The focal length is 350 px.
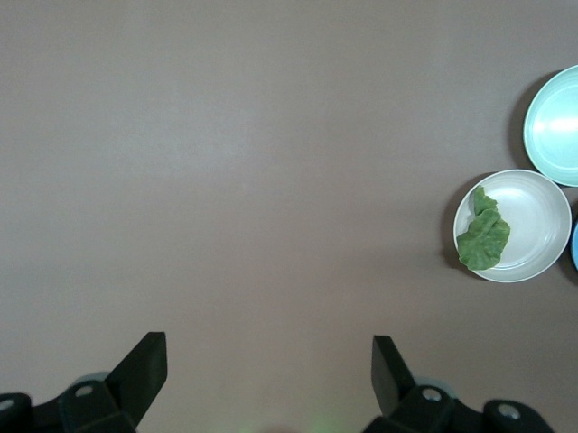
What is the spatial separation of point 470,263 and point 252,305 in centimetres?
40.1

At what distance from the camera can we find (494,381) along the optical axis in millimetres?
671

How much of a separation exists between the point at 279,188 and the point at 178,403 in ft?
1.597

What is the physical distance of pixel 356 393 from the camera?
2.258 ft

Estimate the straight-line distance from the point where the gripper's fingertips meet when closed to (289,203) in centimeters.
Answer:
48.0

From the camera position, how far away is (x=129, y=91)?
24.32 inches

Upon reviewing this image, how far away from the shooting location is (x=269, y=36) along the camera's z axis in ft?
1.944

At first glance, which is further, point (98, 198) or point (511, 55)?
point (98, 198)

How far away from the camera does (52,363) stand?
2.331 feet

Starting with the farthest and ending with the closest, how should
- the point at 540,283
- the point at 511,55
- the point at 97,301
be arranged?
1. the point at 97,301
2. the point at 540,283
3. the point at 511,55

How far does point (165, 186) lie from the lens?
0.641 meters

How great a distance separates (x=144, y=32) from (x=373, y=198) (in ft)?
1.618

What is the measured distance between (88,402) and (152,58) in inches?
24.97

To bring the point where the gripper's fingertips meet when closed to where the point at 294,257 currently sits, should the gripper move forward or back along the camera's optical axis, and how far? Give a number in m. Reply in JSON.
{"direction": "forward", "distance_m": 0.486}

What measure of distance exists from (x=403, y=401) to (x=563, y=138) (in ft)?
2.215

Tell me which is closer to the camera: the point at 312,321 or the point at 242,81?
the point at 242,81

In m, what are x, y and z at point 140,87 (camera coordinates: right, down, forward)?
(-0.268, -0.236, 0.616)

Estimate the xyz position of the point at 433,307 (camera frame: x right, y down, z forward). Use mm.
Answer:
(265, 163, 654)

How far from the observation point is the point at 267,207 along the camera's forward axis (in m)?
0.638

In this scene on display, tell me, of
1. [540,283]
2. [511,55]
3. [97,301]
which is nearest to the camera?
[511,55]

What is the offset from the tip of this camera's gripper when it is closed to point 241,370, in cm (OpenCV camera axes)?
(-8.9, 23.6, 52.8)

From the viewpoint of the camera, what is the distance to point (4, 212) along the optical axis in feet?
2.179

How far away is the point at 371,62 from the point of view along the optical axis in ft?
1.940

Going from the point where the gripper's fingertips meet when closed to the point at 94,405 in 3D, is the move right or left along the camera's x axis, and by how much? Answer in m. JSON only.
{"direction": "left", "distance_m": 0.048}

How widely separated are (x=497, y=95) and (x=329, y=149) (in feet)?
0.977

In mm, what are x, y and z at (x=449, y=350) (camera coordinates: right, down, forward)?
(301, 249, 665)
